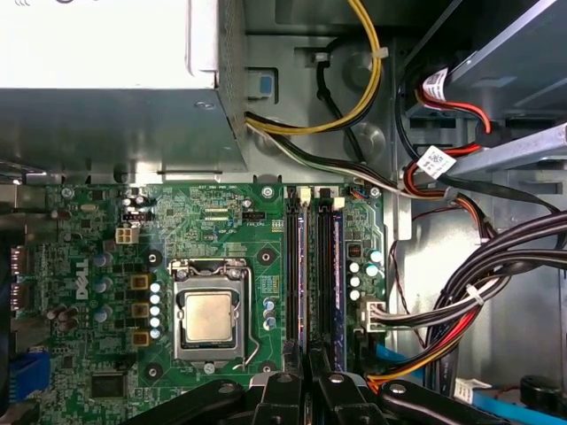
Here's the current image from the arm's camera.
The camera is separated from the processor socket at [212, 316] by 0.228 meters.
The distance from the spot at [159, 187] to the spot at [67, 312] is 0.100 meters.
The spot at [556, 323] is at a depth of 0.264 meters.
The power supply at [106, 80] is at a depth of 0.094 meters.
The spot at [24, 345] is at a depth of 0.223 meters.
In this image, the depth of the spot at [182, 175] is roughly 0.240 meters.
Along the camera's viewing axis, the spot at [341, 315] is 0.221 meters out.
